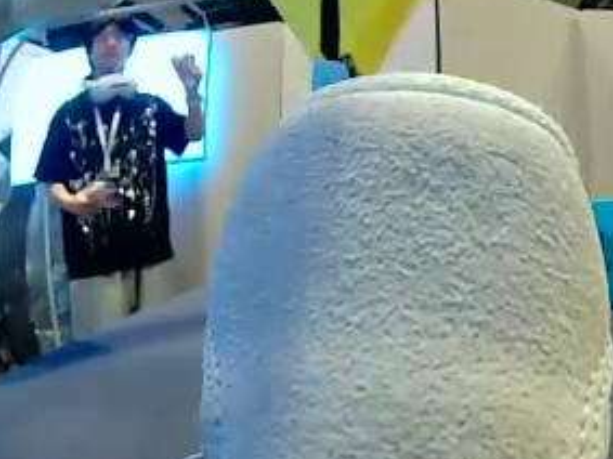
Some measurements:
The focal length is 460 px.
Input: Depth-wise, the spot at pixel column 128, row 366 or the spot at pixel column 336, row 315: which comes first?
Output: spot at pixel column 336, row 315
Input: Compare the spot at pixel column 48, row 215 with the spot at pixel column 312, row 7: which one is closer to the camera?
Output: spot at pixel column 312, row 7
Input: Give the 3D distance separating the spot at pixel column 306, row 260 and the spot at pixel column 178, row 269. Report lengths in millimetres.
Output: 2136
Input: From this vantage point, how far off is the spot at pixel column 306, row 260? Report lengths in millimetres.
Output: 67
